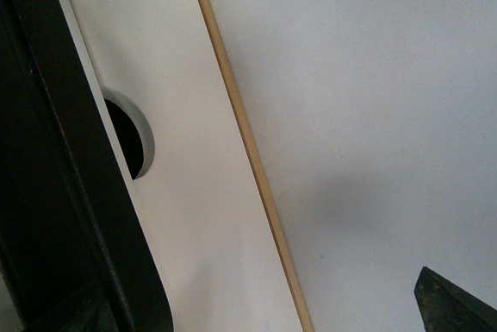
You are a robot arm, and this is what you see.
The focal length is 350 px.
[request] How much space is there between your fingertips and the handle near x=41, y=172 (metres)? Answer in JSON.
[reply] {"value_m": 0.067}
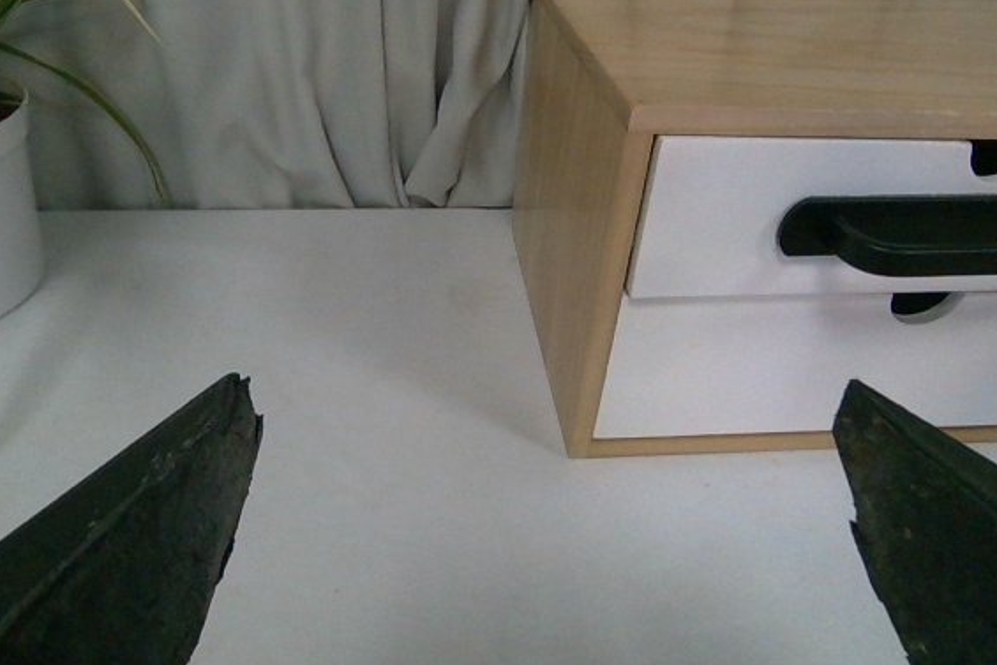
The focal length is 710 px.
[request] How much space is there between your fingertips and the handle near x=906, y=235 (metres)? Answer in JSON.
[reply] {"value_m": 0.261}
